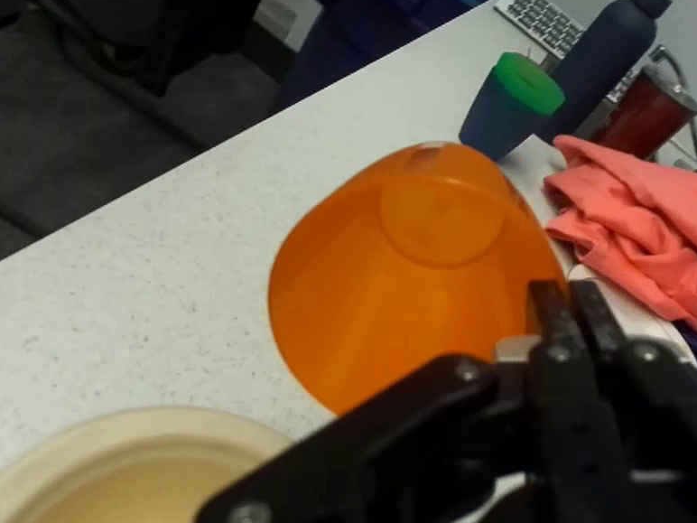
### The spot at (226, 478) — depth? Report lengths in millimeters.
About 269 millimeters.

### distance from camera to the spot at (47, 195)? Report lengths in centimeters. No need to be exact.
About 152 centimeters.

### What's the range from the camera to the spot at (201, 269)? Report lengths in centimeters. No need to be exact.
About 37 centimeters.

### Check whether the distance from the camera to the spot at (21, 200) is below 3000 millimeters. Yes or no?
Yes.

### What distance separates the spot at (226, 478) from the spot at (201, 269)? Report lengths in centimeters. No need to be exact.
About 13 centimeters.

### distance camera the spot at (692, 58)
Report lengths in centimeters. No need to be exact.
About 150 centimeters.

